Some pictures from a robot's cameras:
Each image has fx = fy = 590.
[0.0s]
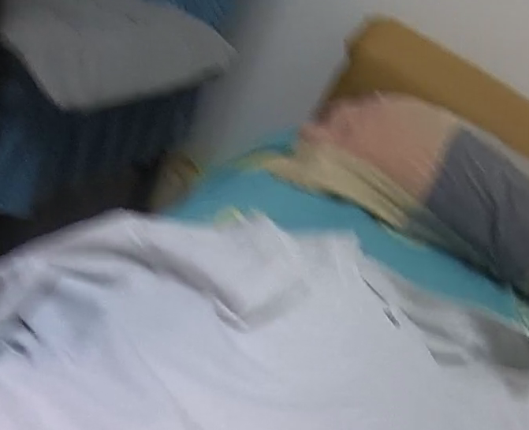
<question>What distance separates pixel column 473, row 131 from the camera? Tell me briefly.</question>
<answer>Maybe 75.7 cm.</answer>
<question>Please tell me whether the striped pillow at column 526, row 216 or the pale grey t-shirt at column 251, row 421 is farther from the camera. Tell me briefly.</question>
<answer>The striped pillow is the farther one.</answer>
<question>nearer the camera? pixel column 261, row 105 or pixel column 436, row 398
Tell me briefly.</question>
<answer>Closer: pixel column 436, row 398</answer>
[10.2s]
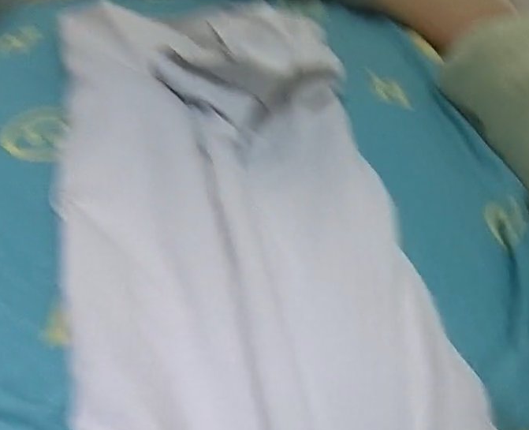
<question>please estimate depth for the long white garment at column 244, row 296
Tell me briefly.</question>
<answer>34.0 cm, roughly.</answer>
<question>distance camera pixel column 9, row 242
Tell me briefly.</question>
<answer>36.9 cm or so.</answer>
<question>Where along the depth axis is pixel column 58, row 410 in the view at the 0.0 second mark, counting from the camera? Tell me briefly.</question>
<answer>28.1 cm, roughly.</answer>
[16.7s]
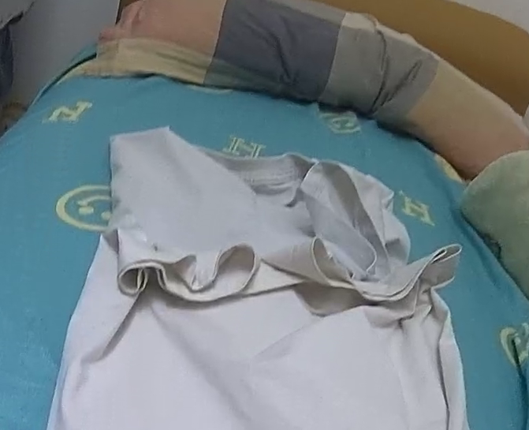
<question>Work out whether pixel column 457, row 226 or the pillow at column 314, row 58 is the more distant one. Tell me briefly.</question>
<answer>The pillow at column 314, row 58 is deeper.</answer>
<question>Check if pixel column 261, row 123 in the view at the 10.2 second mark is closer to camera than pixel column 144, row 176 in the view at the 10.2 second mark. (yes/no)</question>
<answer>No</answer>
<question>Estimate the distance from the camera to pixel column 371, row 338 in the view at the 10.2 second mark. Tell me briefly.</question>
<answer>Depth: 31.0 cm.</answer>
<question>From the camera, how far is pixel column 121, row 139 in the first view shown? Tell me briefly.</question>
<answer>92.0 cm, roughly.</answer>
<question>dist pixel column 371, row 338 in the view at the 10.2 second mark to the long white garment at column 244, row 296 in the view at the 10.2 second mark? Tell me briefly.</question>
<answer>It's about 7.9 cm.</answer>
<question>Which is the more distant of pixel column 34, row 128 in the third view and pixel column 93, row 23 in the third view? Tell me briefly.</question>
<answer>Looks like pixel column 93, row 23 in the third view.</answer>
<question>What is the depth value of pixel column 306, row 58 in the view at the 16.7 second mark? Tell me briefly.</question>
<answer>It's roughly 81.7 cm from the lens.</answer>
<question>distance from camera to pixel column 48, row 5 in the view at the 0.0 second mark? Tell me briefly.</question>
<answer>75.7 cm or so.</answer>
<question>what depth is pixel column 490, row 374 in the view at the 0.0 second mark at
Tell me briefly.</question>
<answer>It's about 47.5 cm away.</answer>
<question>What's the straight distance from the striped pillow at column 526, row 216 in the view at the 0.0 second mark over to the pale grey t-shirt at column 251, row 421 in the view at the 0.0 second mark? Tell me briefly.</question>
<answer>They're about 48.3 cm apart.</answer>
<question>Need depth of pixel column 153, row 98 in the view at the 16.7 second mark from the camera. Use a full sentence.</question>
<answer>The camera is 71.6 cm from pixel column 153, row 98 in the view at the 16.7 second mark.</answer>
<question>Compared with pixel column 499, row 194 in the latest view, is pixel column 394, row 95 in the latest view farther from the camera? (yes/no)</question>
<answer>Yes</answer>
